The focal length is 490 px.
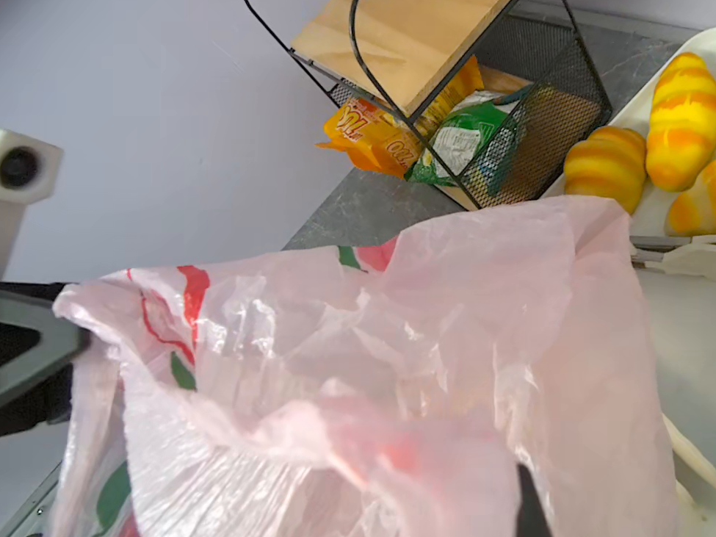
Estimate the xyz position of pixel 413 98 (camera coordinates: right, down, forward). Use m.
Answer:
(0.041, -0.115, 0.346)

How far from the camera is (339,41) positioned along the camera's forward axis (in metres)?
0.486

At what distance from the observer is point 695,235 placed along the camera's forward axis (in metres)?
0.298

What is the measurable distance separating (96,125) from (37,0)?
0.119m

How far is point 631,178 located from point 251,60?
1.545 ft

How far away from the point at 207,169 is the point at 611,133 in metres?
0.493

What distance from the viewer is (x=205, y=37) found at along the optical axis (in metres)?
0.605

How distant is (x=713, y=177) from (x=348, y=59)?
32.2 cm

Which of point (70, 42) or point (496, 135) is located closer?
point (496, 135)

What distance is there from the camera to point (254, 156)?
0.684 m

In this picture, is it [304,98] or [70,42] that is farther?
[304,98]

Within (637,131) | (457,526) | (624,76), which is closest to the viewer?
(457,526)

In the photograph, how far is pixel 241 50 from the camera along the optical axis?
0.621m

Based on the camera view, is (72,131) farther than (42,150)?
Yes

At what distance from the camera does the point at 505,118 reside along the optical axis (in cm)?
41.0

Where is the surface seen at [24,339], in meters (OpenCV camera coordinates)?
(-0.147, 0.028, 0.288)

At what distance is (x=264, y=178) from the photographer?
2.303ft

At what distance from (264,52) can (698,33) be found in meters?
0.495

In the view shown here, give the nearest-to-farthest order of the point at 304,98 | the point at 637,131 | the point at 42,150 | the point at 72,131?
the point at 42,150, the point at 637,131, the point at 72,131, the point at 304,98

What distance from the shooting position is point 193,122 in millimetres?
644

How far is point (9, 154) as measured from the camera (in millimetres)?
294

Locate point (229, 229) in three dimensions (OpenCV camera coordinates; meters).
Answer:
(-0.156, -0.053, 0.720)

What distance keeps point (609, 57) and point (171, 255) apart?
579 millimetres
